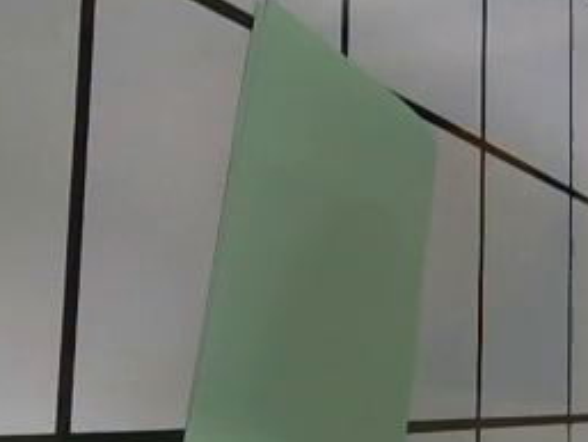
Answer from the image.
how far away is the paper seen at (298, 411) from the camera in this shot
Close to 23.4 centimetres.
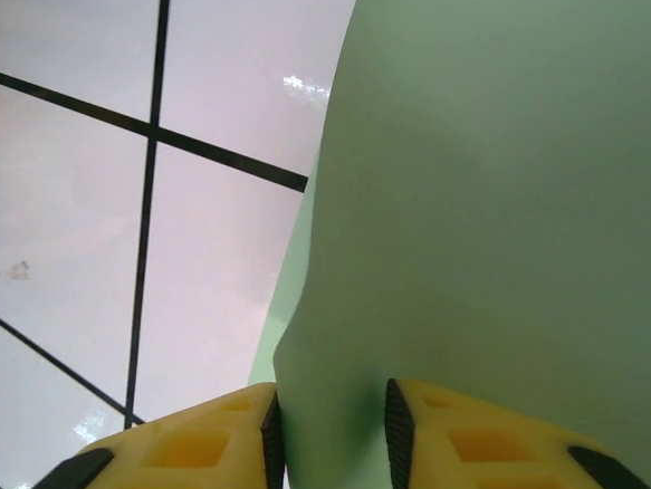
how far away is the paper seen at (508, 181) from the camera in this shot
Close to 8.2 centimetres.
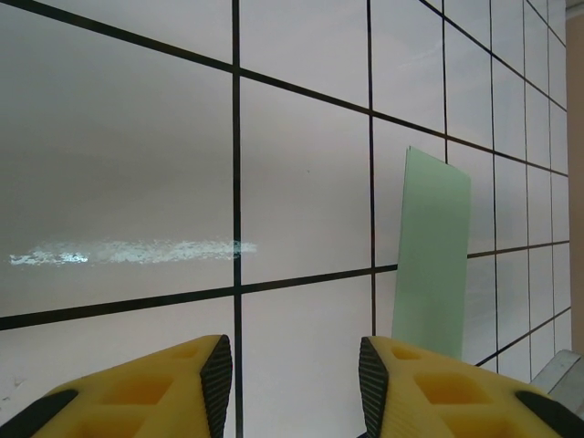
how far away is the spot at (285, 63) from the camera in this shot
Close to 18.4 centimetres.
